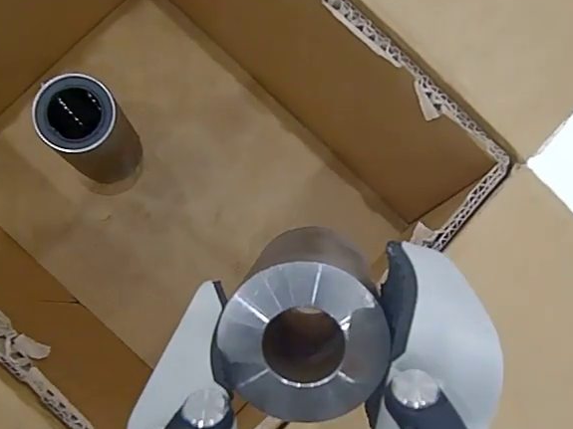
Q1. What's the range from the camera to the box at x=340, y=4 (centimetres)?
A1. 23.0 centimetres from the camera.

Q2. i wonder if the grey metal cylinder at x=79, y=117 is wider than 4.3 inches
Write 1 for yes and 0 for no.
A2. 0

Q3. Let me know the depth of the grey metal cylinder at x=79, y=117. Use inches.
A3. The depth is 12.4 inches.

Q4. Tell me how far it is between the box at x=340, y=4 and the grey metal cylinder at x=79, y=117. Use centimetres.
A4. 19.3 centimetres

